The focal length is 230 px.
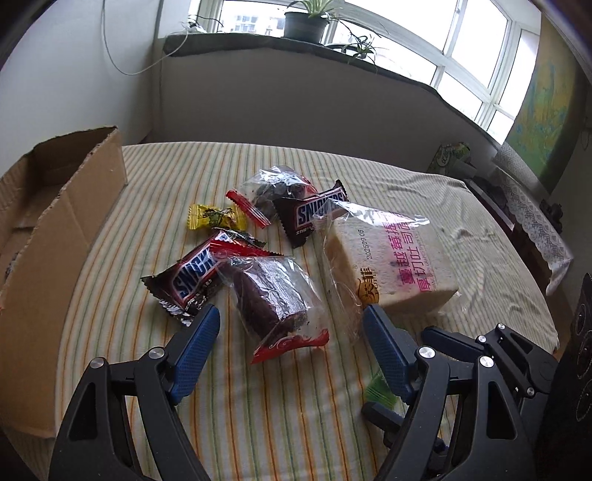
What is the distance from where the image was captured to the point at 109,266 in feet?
0.410

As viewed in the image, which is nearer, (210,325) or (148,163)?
(210,325)

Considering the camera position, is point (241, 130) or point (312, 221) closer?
point (312, 221)

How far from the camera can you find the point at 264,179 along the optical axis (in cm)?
19.2

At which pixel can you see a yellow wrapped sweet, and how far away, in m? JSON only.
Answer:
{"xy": [212, 217], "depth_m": 0.169}

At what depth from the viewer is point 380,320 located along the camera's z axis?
9.4cm

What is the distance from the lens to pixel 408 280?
5.21 inches

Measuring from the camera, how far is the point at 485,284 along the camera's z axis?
0.653ft

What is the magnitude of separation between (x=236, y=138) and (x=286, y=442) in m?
0.737

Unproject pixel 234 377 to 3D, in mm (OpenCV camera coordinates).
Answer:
(-30, 69, 103)

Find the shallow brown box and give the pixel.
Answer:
[55,236]

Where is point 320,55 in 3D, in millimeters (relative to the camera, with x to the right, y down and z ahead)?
(84, -548, 479)

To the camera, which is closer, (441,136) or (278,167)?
(278,167)

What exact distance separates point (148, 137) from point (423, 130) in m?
0.984

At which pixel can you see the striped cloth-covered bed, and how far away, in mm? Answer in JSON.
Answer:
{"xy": [258, 414], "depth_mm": 92}

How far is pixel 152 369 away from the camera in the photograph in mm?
61

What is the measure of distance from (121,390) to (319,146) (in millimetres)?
777

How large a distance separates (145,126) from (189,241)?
0.628m

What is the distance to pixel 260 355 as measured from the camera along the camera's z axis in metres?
0.087

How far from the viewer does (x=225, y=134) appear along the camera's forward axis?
633 mm
